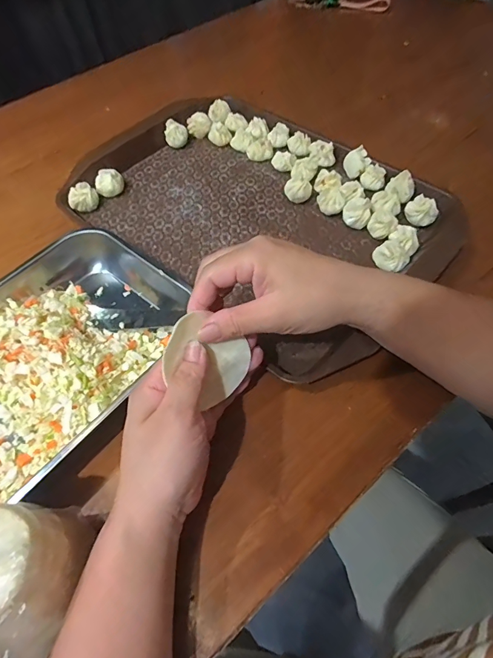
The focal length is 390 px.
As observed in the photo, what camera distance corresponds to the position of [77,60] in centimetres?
126.2

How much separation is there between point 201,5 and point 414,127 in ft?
4.714

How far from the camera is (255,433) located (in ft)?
1.057

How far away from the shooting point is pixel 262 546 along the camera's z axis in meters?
0.277

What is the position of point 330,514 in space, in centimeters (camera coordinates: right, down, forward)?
(6.2, 13.7, 28.7)

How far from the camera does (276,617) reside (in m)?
0.929

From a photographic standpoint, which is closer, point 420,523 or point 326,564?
point 420,523

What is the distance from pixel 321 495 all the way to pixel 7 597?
0.202 meters

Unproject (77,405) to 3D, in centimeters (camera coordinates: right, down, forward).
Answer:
(-13.3, 6.0, 30.5)

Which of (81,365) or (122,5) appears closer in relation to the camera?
(81,365)

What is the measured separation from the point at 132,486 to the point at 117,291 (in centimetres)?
23.0

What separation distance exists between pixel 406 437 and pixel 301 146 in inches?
14.82

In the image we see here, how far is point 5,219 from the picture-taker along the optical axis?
48.6 centimetres

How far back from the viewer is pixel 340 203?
427mm

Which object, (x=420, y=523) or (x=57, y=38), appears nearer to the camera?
(x=420, y=523)

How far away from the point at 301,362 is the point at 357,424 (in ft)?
0.231

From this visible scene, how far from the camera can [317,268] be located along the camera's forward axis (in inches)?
9.90

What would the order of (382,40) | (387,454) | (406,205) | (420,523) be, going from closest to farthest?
1. (387,454)
2. (406,205)
3. (420,523)
4. (382,40)

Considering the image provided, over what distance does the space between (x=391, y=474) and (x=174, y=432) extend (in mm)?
486

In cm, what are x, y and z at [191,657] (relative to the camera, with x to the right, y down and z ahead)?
(-3.5, 20.4, 24.1)

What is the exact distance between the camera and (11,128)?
1.888 ft

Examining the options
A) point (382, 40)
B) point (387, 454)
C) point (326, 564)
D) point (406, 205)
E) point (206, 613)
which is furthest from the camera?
point (326, 564)

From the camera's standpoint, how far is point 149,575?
0.718 ft
